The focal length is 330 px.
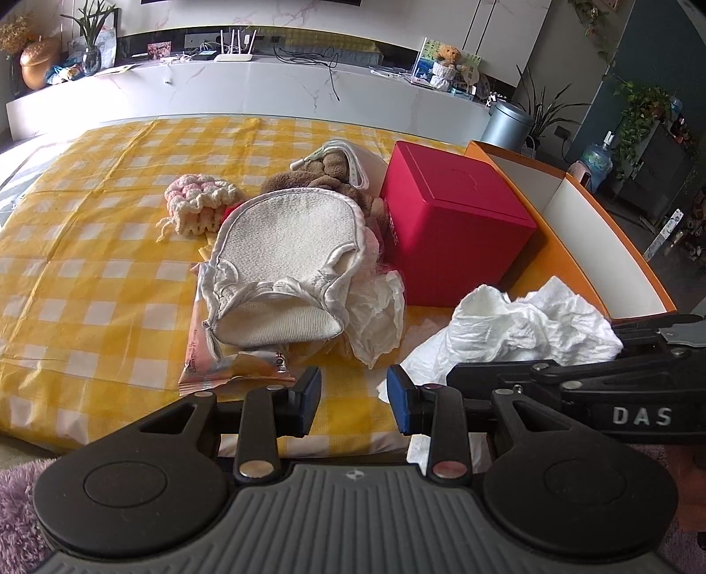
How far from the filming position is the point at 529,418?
0.265ft

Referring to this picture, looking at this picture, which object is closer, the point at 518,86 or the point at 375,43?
the point at 375,43

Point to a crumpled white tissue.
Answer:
(529,326)

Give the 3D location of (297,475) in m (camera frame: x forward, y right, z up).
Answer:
(0.059, -0.012, -0.036)

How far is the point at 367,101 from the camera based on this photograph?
5.037 feet

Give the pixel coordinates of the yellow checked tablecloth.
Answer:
(88,265)

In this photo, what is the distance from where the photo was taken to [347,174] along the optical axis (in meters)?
0.320

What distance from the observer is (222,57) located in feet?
4.143

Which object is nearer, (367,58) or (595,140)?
(367,58)

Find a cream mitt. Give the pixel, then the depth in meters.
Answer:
[287, 256], 0.254 meters

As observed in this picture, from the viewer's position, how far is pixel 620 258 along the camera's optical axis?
1.131 ft

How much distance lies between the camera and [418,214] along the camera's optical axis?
0.242m

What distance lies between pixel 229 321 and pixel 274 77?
1.620 meters

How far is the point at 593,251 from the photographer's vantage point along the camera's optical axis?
1.293ft

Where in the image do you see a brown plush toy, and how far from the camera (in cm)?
[326, 172], 31.9 cm

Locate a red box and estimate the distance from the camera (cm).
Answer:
[454, 229], 24.9 cm

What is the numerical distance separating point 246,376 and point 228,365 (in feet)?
0.048

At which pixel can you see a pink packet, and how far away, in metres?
(198, 353), 0.209 metres

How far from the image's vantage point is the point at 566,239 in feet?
1.472

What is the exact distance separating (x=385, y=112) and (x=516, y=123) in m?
0.729

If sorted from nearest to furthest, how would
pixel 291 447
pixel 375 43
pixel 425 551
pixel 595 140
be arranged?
1. pixel 425 551
2. pixel 291 447
3. pixel 375 43
4. pixel 595 140

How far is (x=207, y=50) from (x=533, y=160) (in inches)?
70.59

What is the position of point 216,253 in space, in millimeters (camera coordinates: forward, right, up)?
(252, -113, 34)
